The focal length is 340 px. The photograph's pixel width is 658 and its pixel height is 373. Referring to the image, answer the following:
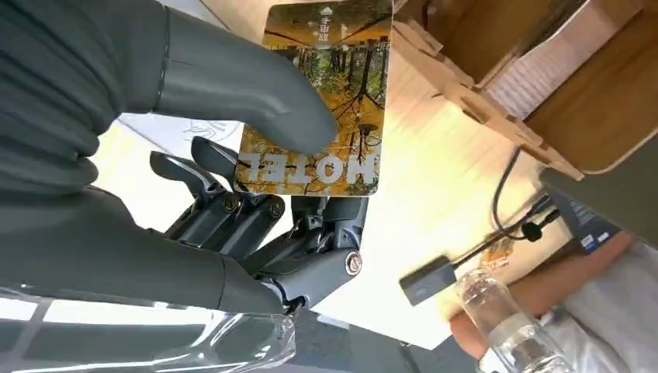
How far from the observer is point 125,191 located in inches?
9.79

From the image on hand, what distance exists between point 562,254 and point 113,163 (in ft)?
1.97

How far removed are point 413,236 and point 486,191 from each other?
9.8 cm

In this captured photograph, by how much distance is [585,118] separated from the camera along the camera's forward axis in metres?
0.20

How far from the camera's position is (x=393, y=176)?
0.33m

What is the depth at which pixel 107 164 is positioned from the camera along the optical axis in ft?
0.77

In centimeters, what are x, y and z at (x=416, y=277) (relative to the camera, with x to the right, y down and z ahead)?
(11.0, 11.2, 42.4)

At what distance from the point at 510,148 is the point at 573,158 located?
0.561 feet

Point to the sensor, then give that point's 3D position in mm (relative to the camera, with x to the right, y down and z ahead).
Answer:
(426, 282), at (123, 118, 426)

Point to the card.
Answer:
(353, 105)

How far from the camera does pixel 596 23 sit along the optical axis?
204 millimetres

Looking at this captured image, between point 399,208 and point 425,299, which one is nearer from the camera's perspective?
point 399,208

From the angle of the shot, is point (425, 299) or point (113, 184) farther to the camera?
point (425, 299)

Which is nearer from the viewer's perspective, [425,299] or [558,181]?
[558,181]

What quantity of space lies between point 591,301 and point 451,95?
0.43m

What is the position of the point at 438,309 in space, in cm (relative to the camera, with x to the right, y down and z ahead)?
(16.4, 18.1, 50.2)

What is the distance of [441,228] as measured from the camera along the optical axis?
39.7 cm

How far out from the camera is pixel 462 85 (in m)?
0.18

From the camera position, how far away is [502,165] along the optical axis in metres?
0.37
